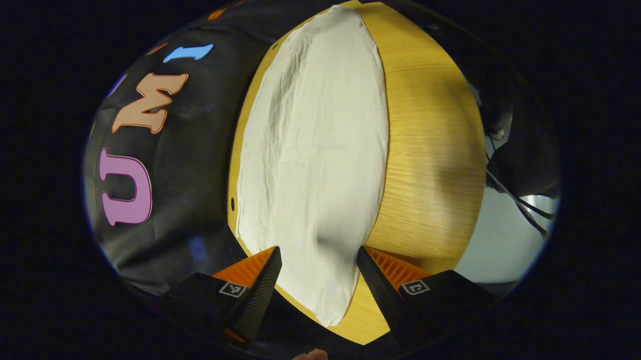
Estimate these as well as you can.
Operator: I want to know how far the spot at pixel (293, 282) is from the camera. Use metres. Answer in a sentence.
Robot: Seen from the camera, the spot at pixel (293, 282) lies at a depth of 0.22 m.
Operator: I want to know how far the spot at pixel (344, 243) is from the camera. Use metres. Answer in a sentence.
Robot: Seen from the camera, the spot at pixel (344, 243) lies at a depth of 0.15 m.
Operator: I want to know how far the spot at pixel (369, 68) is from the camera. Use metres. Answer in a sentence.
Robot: Seen from the camera, the spot at pixel (369, 68) lies at a depth of 0.13 m.
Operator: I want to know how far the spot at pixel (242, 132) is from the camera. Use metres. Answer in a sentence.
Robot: Seen from the camera, the spot at pixel (242, 132) lies at a depth of 0.51 m.
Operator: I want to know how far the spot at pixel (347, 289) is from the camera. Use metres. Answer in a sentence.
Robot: Seen from the camera, the spot at pixel (347, 289) lies at a depth of 0.14 m.
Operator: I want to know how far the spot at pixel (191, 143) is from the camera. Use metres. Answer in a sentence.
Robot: Seen from the camera, the spot at pixel (191, 143) lies at a depth of 0.43 m.
